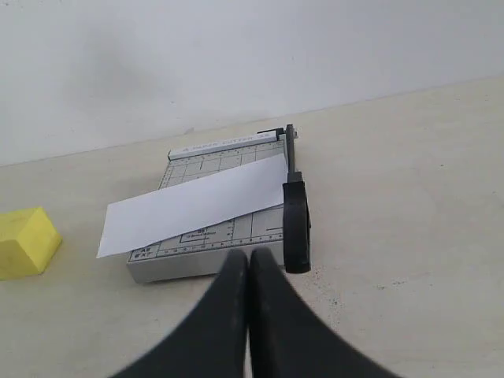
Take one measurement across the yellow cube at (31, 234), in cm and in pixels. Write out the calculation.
True span: about 8.3 cm
Edges: (31, 208), (31, 275)
Apparent span = 275 - 208 = 67 px
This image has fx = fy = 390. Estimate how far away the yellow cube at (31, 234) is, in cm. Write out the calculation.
Distance from the camera = focal length * true span / apparent span = 390 * 8.3 / 67 = 48.3 cm
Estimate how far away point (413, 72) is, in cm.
62.4
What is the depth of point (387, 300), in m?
0.338
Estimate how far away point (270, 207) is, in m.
0.422
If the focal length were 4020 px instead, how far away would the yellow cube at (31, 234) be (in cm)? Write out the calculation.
Distance from the camera = focal length * true span / apparent span = 4020 * 8.3 / 67 = 498.0 cm
